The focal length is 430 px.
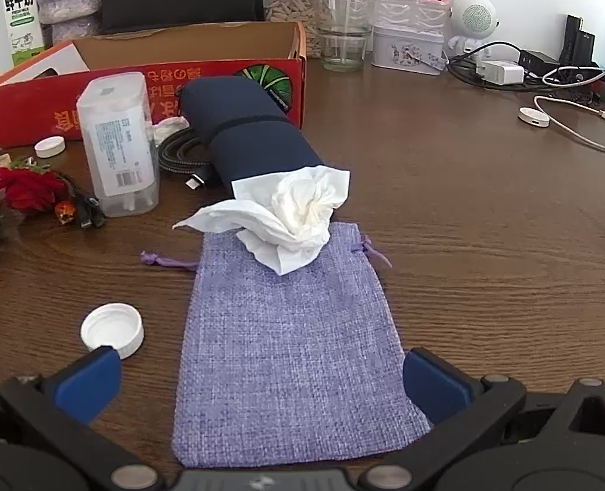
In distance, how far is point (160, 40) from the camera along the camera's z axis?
0.52m

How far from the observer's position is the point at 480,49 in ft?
2.07

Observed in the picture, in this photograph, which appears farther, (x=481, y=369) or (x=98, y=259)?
(x=98, y=259)

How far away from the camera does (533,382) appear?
17.9 cm

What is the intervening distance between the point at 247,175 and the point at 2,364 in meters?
0.17

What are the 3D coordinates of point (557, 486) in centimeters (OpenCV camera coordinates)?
(3.9, 3.5, 4.8)

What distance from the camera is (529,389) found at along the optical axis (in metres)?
0.18

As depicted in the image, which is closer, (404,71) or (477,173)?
(477,173)

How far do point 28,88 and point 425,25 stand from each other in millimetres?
582

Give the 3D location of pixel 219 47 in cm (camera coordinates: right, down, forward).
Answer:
(-10.7, -26.5, 53.0)

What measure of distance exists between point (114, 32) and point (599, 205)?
2.308 feet

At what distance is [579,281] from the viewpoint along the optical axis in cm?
23.6

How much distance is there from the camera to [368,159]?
34.7 cm

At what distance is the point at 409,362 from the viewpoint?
0.13m

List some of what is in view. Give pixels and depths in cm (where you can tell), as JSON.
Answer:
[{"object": "purple cloth pouch", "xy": [292, 340], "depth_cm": 19.4}, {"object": "white cap", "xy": [112, 330], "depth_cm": 18.6}, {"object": "navy roll", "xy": [257, 142], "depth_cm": 26.3}, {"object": "crumpled tissue", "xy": [292, 212], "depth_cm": 22.5}, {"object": "clear plastic box", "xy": [120, 142]}]

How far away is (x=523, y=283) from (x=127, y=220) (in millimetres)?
253

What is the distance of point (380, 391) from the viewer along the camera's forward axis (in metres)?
0.17

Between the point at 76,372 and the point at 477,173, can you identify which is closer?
the point at 76,372
